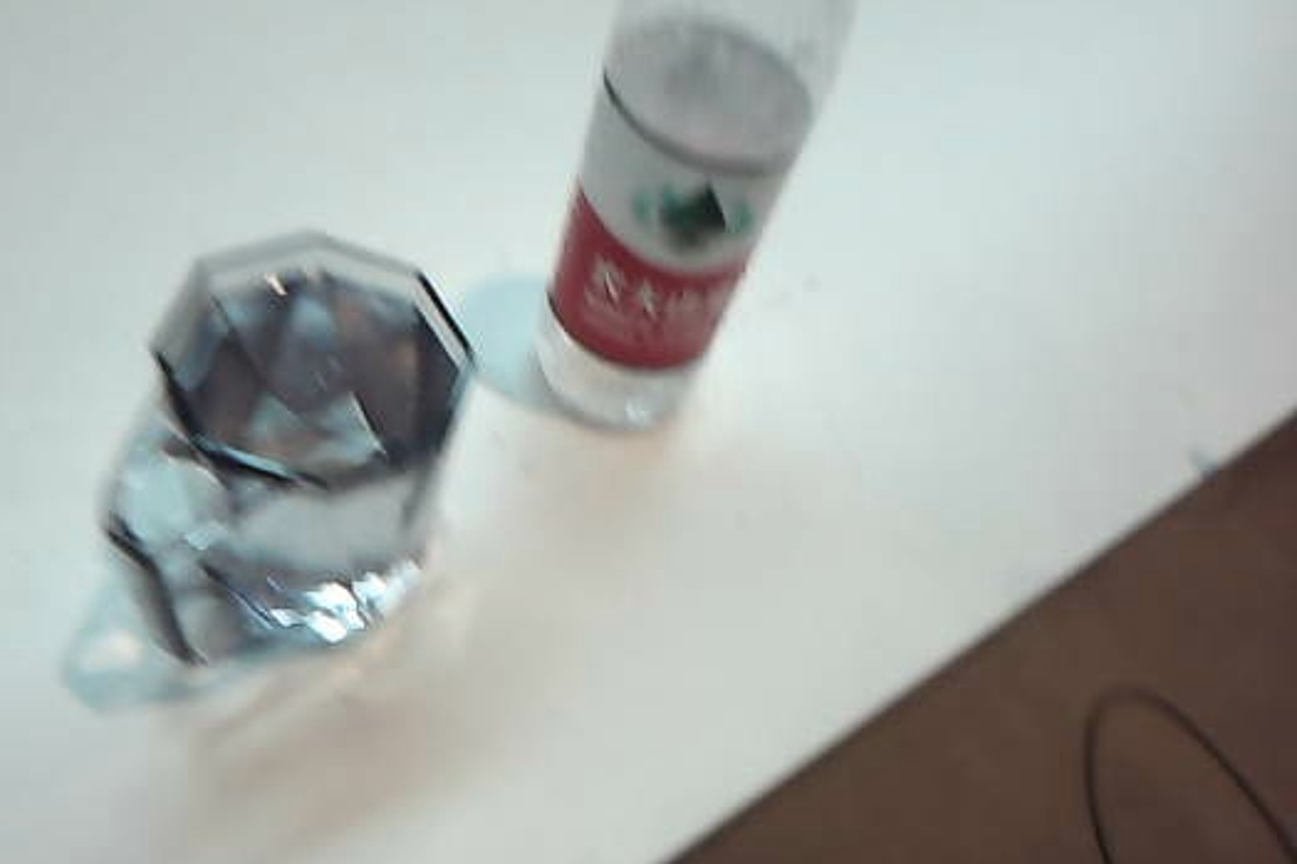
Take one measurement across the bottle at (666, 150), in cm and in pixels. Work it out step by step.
Actual size ≈ 6.1 cm
Edges: (589, 127), (781, 184)
Size in the image = √((781 - 589)² + (184 - 127)²) = 200 px
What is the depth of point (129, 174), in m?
0.448
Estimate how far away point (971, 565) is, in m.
0.423
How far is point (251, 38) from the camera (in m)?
0.504
